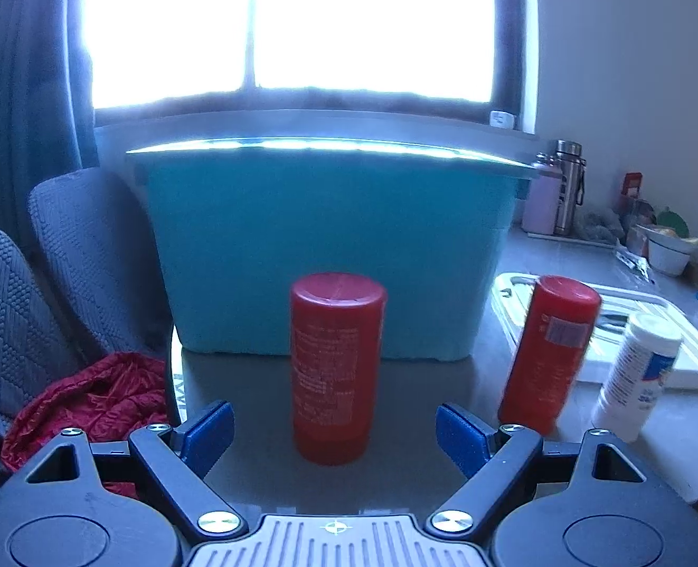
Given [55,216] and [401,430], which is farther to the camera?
[55,216]

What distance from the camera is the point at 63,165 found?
747 millimetres

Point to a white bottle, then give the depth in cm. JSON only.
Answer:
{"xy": [638, 375], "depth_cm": 21.1}

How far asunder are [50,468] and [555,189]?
93.5 cm

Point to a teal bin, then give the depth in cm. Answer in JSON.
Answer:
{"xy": [331, 243], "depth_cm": 27.8}

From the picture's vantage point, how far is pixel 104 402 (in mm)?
542

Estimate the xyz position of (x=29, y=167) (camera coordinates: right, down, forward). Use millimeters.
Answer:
(-765, -302, 701)

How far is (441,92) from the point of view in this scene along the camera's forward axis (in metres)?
0.987

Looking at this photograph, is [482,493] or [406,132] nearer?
[482,493]

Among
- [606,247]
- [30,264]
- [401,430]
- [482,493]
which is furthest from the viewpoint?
[606,247]

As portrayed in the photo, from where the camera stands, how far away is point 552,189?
2.589 feet

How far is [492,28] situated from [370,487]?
1116 mm

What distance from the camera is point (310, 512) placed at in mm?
186

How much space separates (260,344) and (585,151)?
937mm

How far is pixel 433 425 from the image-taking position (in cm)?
25.7

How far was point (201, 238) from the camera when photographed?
0.275 meters

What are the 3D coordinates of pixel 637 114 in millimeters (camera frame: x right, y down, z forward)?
(765, -467, 781)

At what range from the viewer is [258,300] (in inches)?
11.77

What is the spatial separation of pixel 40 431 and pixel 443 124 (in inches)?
39.28
